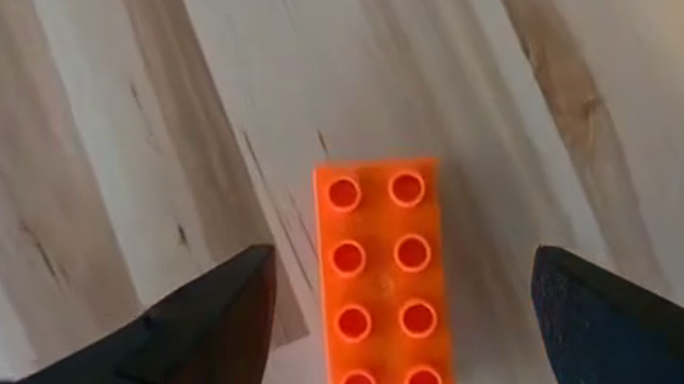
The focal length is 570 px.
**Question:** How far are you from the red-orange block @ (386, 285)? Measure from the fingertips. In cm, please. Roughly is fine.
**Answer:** Approximately 2cm.

